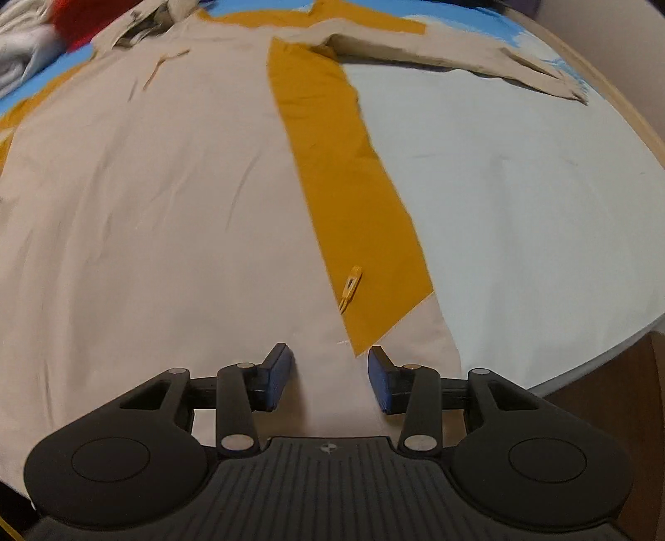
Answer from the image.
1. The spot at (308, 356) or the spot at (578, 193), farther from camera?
The spot at (578, 193).
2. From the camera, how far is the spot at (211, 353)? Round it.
17 cm.
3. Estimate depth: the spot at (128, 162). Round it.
24 cm.
